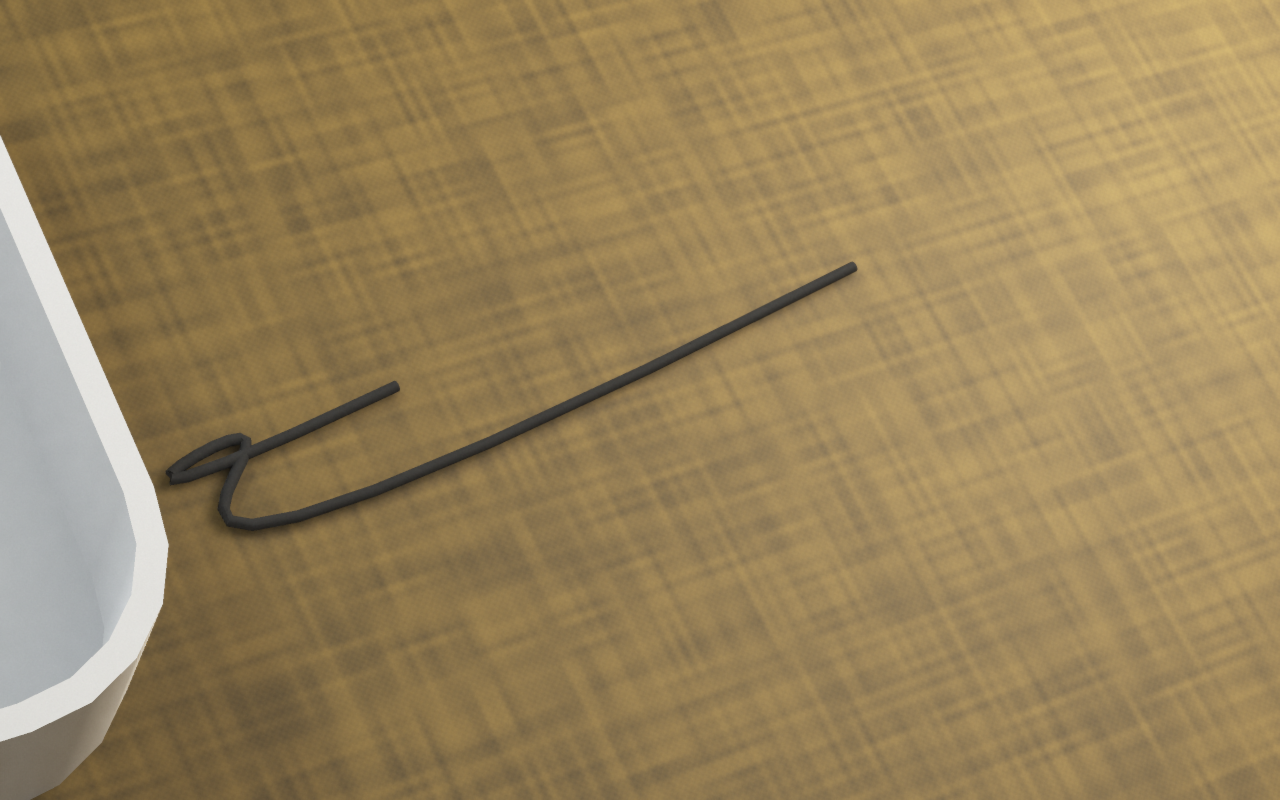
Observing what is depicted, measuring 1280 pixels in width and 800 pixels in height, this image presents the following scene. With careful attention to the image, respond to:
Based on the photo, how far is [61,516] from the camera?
0.823 meters

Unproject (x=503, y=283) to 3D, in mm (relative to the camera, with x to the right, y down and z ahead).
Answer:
(-38, -33, 903)

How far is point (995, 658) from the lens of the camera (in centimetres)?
89.2

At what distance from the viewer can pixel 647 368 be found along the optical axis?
35.42 inches

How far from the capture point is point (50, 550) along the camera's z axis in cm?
81.7

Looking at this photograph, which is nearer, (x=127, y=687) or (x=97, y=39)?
(x=127, y=687)

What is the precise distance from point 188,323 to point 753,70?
20.2 centimetres

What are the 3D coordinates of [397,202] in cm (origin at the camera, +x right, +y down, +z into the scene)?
(-6.8, -5.6, 90.5)

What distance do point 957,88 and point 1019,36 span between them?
3.3 centimetres

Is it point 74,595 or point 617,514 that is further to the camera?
point 617,514

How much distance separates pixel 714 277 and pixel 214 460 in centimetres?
16.5

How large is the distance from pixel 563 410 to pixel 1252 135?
0.876 feet

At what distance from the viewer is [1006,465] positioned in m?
0.925

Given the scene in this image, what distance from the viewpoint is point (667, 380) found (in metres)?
0.904

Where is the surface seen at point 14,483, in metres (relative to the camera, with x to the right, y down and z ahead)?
(-0.160, 0.021, 0.823)

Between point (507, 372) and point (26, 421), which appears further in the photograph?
point (507, 372)

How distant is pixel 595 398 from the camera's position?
2.923 ft

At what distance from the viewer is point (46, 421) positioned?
0.817 meters

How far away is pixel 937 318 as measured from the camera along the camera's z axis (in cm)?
94.3

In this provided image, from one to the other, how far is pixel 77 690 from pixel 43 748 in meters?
0.019

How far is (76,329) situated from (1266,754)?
354 mm
